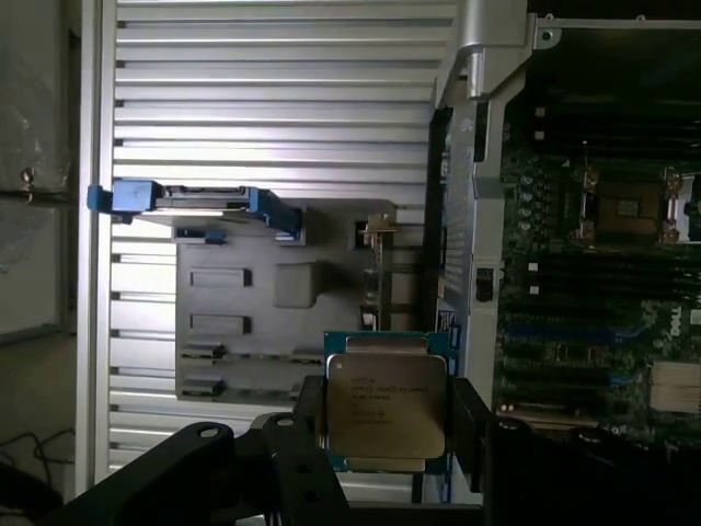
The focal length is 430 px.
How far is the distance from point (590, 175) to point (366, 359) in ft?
1.125

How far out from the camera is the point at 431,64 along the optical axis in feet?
1.356

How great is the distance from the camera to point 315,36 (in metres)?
0.423

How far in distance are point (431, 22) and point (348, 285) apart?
0.265 meters

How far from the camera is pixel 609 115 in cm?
38.3

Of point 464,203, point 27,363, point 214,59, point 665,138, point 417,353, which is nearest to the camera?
point 417,353

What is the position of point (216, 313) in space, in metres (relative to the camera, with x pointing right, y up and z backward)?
(-0.133, -0.046, -0.431)

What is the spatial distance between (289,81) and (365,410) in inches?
14.73

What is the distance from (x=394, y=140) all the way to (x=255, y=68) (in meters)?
0.158

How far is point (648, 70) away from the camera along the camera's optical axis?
310 mm

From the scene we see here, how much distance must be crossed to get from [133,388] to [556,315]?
0.432m

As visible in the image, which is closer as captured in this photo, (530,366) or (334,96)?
(530,366)

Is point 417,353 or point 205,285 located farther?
point 205,285

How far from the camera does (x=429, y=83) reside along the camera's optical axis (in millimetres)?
414

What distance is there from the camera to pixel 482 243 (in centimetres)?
24.9

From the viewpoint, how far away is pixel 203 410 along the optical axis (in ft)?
1.448

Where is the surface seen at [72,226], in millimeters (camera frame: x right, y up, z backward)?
(-846, 128, -1306)

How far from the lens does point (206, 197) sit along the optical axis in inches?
11.01

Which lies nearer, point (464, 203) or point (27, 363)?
point (464, 203)

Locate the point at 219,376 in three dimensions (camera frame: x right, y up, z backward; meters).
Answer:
(-0.131, -0.109, -0.433)

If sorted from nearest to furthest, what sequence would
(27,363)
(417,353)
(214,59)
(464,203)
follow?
(417,353) → (464,203) → (214,59) → (27,363)

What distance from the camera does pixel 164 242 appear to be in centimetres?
44.4

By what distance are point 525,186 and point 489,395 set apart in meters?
0.219
